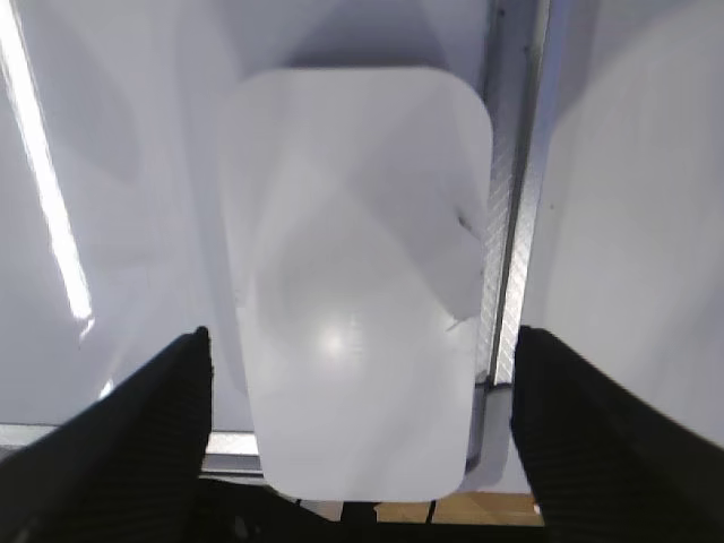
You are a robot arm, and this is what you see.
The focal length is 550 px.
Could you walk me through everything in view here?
A smooth white rounded rectangular object with a couple of small dark marks near its right side fills the middle of the view. Around it are pale, shiny surfaces with metallic strips and a bright streak of reflected light on the left. Two dark, blurry gripper fingers reach in from the lower corners, and a bit of brown shows at the bottom.
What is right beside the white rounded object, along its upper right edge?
A silvery metallic strip runs next to it there.
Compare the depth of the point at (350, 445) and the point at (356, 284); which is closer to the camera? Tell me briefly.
The point at (356, 284) is nearer.
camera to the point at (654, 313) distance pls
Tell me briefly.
The camera is 0.184 m from the point at (654, 313).
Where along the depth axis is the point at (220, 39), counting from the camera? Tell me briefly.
Depth: 0.138 m.
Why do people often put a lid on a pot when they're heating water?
A lid keeps the heat in, so the water boils sooner.
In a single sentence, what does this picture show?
A close-up from a gripper shows a white rounded rectangular object between two dark fingers, against a pale, glossy background.
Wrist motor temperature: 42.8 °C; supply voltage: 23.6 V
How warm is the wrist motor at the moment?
The wrist motor is at 42.8 °C.
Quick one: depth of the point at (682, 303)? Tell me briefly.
0.182 m or so.
